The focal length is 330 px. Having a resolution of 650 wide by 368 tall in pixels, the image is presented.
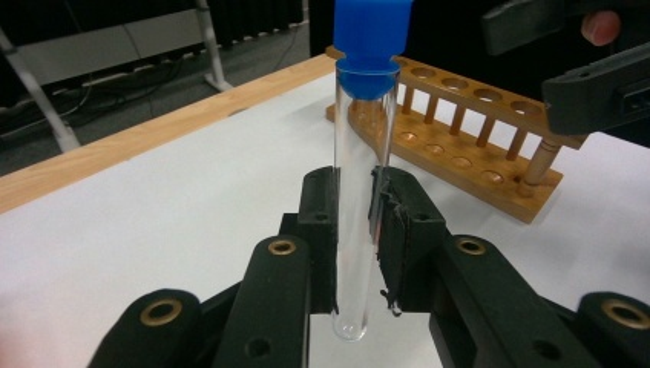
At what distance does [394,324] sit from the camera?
0.22m

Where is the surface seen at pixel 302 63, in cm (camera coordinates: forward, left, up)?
(57.0, 3.8, 20.7)

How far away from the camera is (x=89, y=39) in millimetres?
1349

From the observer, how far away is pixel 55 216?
0.942 feet

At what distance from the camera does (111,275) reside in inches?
9.61

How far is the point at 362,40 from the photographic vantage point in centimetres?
5.9

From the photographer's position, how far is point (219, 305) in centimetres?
6.7

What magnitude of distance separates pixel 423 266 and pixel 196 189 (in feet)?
0.90

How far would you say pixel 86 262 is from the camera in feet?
0.83

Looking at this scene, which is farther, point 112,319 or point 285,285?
point 112,319

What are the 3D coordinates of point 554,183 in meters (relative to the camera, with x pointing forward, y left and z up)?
(0.294, -0.204, 0.001)

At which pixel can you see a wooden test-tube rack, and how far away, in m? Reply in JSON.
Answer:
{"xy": [468, 131], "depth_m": 0.374}

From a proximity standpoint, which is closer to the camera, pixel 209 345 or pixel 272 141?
pixel 209 345

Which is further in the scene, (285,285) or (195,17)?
(195,17)

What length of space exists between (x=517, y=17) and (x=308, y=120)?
0.809 feet

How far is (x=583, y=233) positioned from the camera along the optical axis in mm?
270

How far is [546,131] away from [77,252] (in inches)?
14.31

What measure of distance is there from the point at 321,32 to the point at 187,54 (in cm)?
105.9
